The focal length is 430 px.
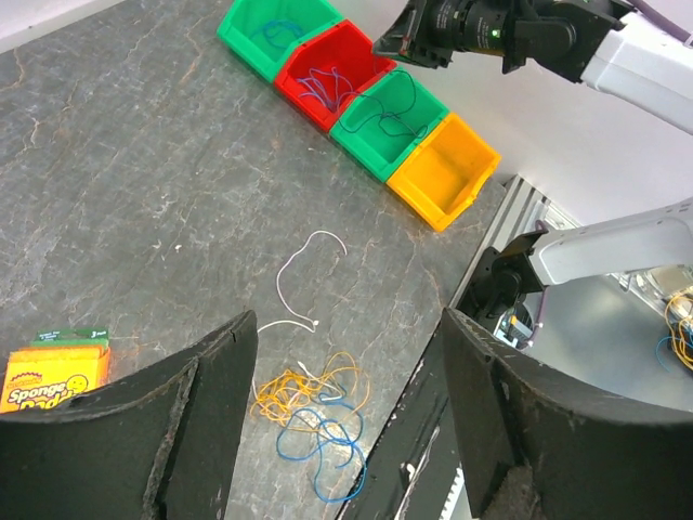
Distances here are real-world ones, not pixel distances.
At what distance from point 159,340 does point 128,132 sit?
0.971 ft

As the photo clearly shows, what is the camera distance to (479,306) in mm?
669

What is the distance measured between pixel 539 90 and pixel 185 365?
0.785 meters

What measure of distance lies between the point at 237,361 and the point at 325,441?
17.08 inches

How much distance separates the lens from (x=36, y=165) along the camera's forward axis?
518 millimetres

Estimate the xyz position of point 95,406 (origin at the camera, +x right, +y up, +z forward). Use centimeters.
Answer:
(-4.1, -2.3, 6.6)

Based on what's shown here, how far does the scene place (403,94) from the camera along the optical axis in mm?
752

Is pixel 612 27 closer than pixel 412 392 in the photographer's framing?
Yes

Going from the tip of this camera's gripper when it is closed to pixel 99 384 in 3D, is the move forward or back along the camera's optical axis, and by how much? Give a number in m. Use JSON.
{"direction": "forward", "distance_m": 0.254}

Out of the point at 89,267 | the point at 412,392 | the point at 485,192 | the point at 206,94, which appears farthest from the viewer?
the point at 485,192

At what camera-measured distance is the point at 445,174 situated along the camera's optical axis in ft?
2.542

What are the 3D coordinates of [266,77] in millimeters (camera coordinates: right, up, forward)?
(-139, 295, 680)

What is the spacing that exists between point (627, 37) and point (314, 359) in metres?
0.469

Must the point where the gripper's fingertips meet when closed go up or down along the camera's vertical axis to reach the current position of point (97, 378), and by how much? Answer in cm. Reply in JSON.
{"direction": "down", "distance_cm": 9.2}

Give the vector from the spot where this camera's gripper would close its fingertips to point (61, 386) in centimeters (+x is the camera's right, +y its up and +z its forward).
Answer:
(-26.3, -9.4, 23.2)

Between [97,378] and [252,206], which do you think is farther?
[252,206]

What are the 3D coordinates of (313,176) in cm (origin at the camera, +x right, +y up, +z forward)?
(-6.2, 13.3, 66.6)

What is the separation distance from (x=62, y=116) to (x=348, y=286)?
44.3cm

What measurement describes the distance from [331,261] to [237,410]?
49.7 cm

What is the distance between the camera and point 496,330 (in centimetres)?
67.5

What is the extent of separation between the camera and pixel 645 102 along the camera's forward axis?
382 mm

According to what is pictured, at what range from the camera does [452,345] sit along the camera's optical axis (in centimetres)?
13.0

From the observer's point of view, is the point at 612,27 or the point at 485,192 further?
the point at 485,192

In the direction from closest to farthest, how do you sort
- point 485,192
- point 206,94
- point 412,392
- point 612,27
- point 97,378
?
point 612,27
point 97,378
point 412,392
point 206,94
point 485,192

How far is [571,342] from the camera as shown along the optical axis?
722mm

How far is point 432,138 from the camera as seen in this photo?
2.251 ft

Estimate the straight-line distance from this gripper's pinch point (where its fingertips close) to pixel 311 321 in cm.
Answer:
42.6
